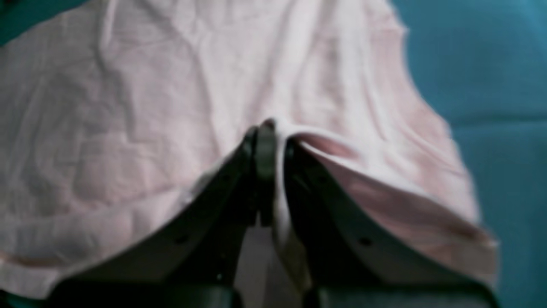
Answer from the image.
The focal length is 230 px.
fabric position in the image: column 127, row 107
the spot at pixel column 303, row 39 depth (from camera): 10.0 inches.
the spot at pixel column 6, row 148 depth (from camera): 11.2 inches.
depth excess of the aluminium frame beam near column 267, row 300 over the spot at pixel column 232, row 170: No aluminium frame beam visible.
